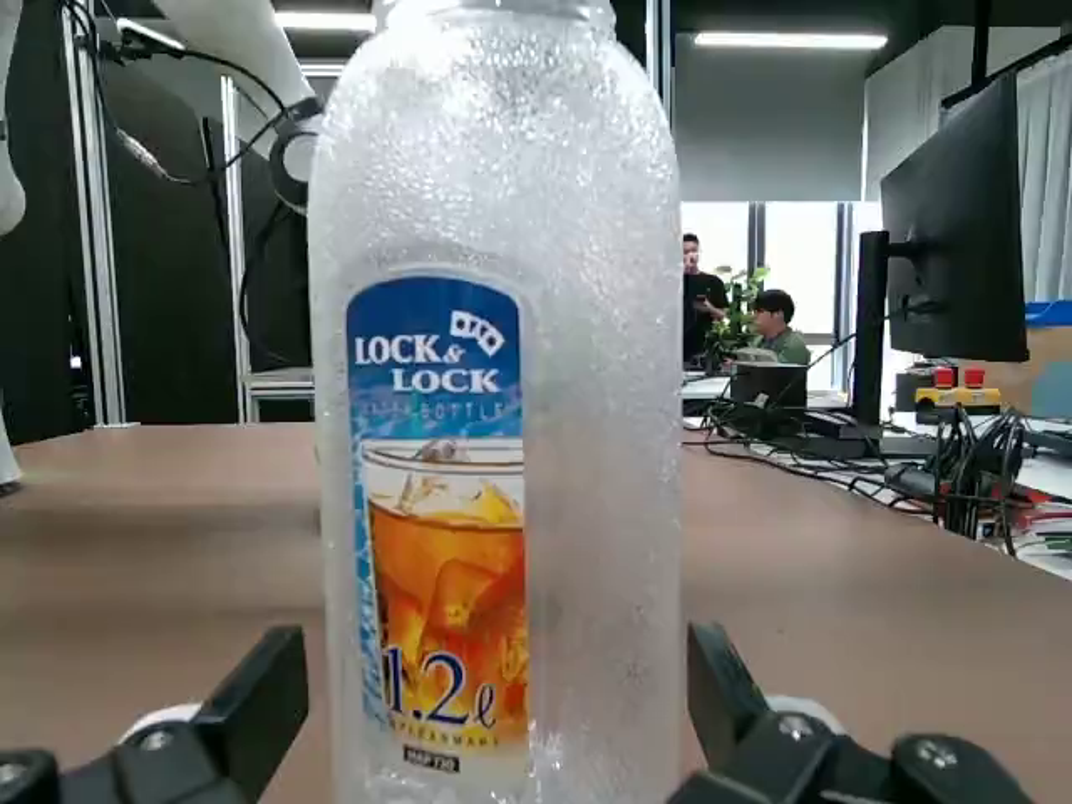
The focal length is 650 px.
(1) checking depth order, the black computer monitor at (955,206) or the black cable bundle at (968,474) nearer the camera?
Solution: The black cable bundle
